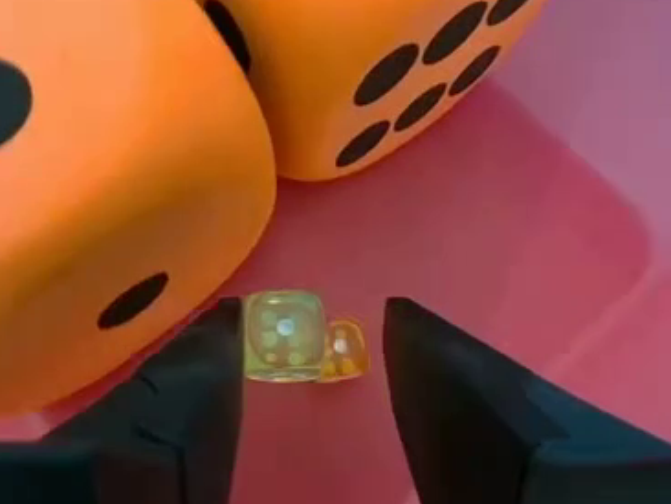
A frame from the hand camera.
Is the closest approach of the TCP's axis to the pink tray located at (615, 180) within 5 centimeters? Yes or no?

no

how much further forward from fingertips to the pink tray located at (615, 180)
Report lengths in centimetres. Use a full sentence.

Along the tool axis, the pink tray located at (615, 180) sits beyond the tool tip by 7.6 centimeters.

